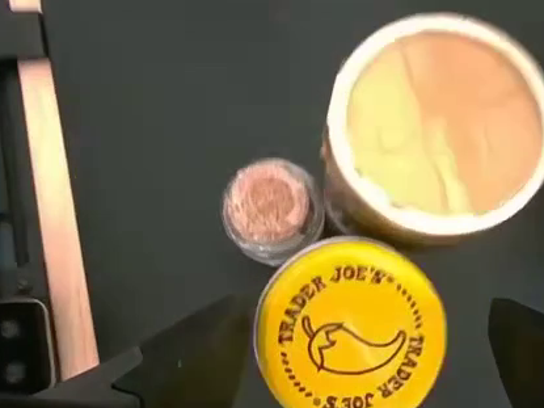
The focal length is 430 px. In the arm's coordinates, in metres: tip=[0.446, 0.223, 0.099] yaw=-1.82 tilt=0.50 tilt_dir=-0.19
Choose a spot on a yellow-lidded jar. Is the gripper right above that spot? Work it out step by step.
Yellow-lidded jar: pixel (351, 332)
Where the gripper would land: (375, 310)
Gap right in the picture ≈ -0.006 m
Gap up in the picture ≈ -0.006 m
Picture right, in the arm's axes = (cos(yaw), sin(yaw)) = (cos(-1.82), sin(-1.82)) = (-0.247, -0.969)
Picture up, in the arm's axes = (-sin(yaw), cos(yaw)) = (0.969, -0.247)
Move = gap right · picture right + gap up · picture up = -0.006 · (-0.247, -0.969) + (-0.006) · (0.969, -0.247) = (-0.004, 0.007) m
Target = tip + move = (0.446, 0.223) + (-0.004, 0.007) = (0.442, 0.230) m
Length of the move = √((-0.004)² + 0.007²) = 0.008 m
Lined up (within 0.02 m)? 0.008 < 0.02, so yes
